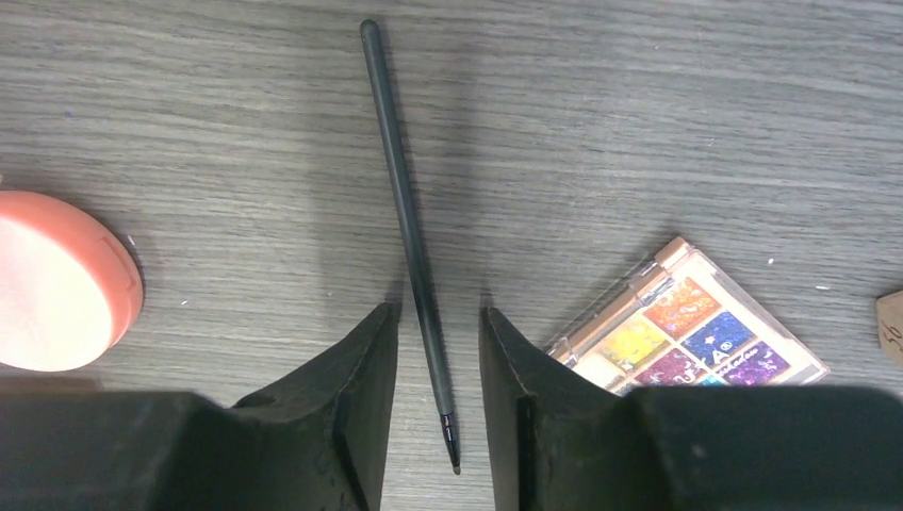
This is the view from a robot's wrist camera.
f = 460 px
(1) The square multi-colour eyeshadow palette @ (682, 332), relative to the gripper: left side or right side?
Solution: right
